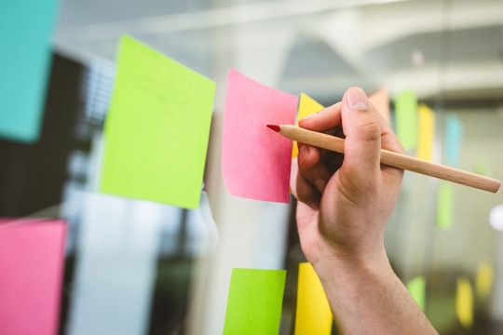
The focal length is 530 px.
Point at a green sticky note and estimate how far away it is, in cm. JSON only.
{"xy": [156, 127], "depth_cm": 27.6}
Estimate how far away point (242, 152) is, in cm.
32.3
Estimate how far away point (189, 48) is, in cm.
31.1
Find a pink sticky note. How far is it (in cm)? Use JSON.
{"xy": [256, 140], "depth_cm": 33.1}
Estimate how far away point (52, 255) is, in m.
0.255
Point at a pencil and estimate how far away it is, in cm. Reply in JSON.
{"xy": [390, 158], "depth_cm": 33.6}
